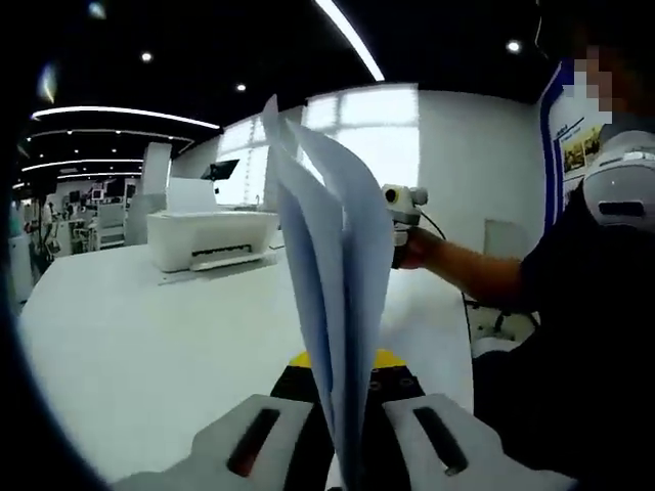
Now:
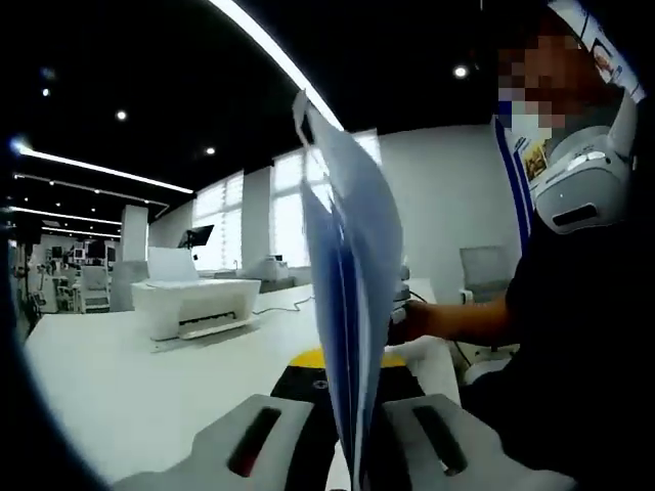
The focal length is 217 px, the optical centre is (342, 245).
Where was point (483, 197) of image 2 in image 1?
[516, 175]
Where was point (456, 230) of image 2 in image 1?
[484, 201]
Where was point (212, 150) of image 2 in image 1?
[243, 87]
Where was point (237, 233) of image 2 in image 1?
[262, 169]
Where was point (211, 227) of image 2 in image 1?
[236, 162]
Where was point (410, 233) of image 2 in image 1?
[438, 193]
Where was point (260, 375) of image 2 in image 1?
[270, 314]
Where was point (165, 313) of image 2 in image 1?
[178, 244]
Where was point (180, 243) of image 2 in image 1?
[202, 177]
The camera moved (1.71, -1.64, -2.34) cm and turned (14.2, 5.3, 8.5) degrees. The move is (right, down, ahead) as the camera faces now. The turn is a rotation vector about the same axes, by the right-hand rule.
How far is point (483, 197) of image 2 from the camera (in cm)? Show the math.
Same point in image 1: (516, 175)
Lens distortion: too large to triangulate
Estimated depth ≈ 216.8 cm
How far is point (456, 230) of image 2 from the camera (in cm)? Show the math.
Same point in image 1: (484, 201)
Lens distortion: too large to triangulate
Estimated depth ≈ 227.1 cm
